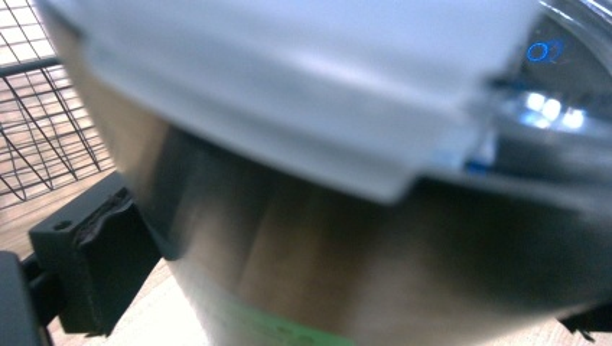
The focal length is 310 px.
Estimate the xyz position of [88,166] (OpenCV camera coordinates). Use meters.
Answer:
(-0.144, -0.004, 0.206)

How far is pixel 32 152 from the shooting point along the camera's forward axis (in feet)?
0.68

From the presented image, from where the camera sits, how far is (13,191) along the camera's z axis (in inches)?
7.41

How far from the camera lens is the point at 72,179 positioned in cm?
19.9

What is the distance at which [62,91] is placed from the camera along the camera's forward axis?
246mm

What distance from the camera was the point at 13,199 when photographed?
0.18 meters

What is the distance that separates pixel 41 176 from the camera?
0.20 m

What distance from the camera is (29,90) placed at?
0.24 meters

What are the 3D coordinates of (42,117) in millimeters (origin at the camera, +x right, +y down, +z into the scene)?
(-193, -41, 227)

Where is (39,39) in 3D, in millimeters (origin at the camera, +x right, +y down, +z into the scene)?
(-245, -123, 286)

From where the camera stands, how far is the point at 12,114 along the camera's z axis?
0.22 metres

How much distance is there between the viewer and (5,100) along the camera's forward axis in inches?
9.14
